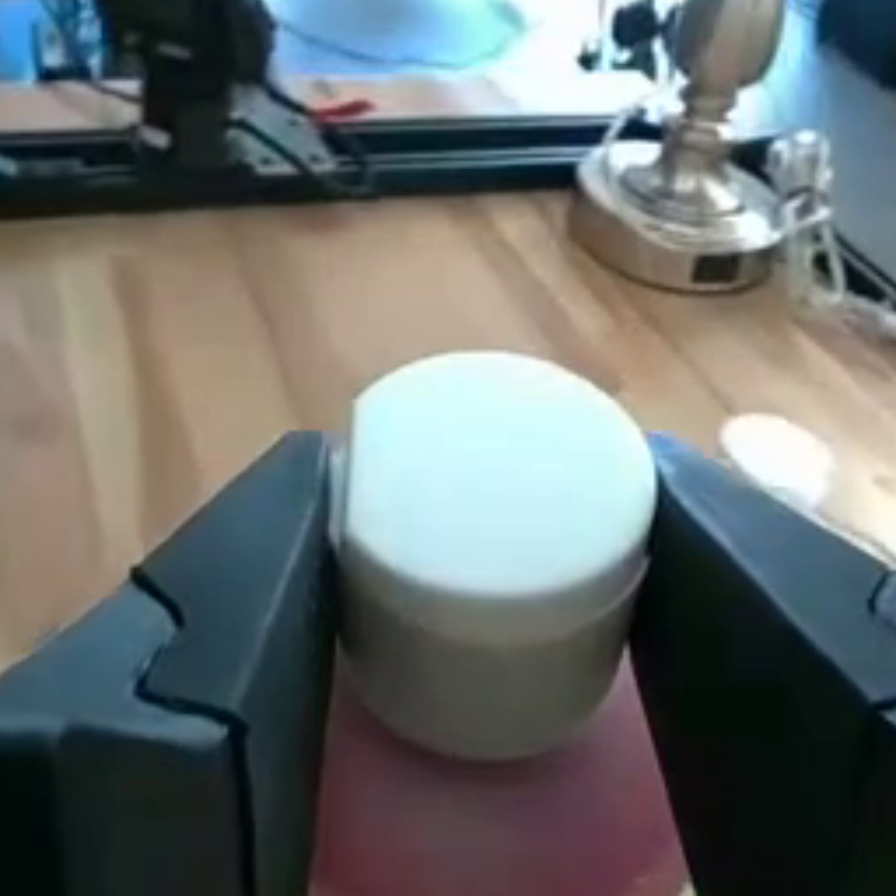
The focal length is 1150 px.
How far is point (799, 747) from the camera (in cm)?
6.7
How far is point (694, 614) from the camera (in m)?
0.08
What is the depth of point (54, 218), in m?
0.65
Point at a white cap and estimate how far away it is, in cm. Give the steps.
Position in the image: (495, 516)
Endpoints: (465, 757), (515, 354)
Size in the image = √((515 - 465)² + (757 - 354)²) = 406 px
True size ≈ 3.3 cm
Depth = focal length × true size / size in the image = 1150 × 3.3 / 406 = 9.3 cm
